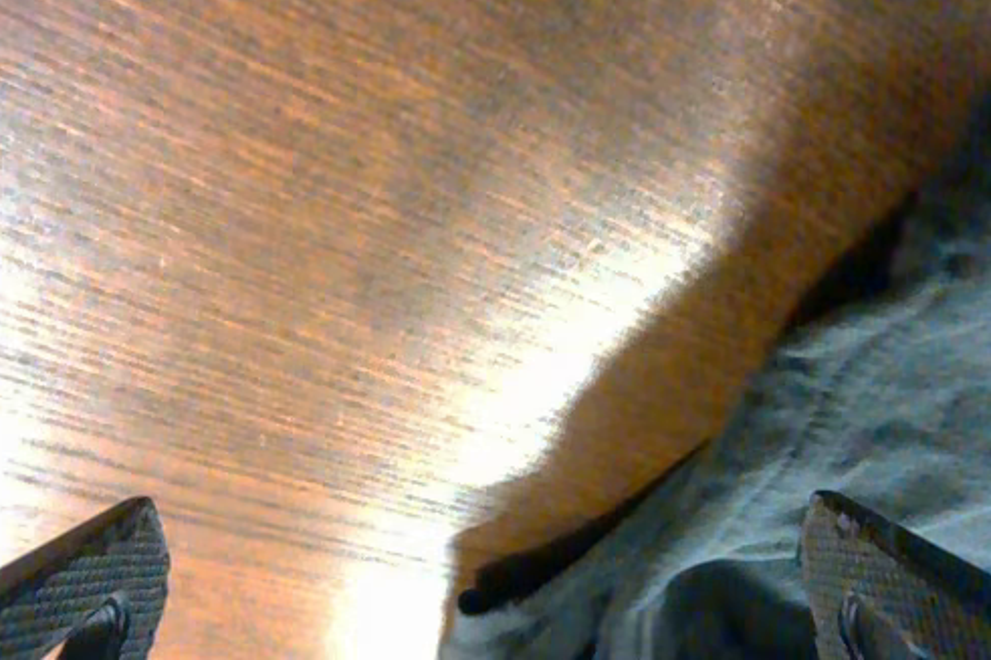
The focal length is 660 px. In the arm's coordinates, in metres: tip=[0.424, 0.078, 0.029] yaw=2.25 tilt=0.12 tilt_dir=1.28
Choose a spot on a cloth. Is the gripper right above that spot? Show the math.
Cloth: pixel (937, 404)
Going straight down, the gripper lands at: (472, 358)
Error right in the picture: about 0.079 m
Error up in the picture: about 0.004 m
Picture right, in the arm's axes = (cos(yaw), sin(yaw)) = (cos(2.25), sin(2.25)) = (-0.628, 0.778)
Picture up, in the arm's axes = (-sin(yaw), cos(yaw)) = (-0.778, -0.628)
Move = error right * picture right + error up * picture up = 0.079 * (-0.628, 0.778) + 0.004 * (-0.778, -0.628) = (-0.053, 0.059) m
New position = tip + move = (0.424, 0.078) + (-0.053, 0.059) = (0.371, 0.137) m
Length of the move = sqrt((-0.053)^2 + 0.059^2) = 0.079 m
Lined up (within 0.02 m)? 0.079 >= 0.02, so no
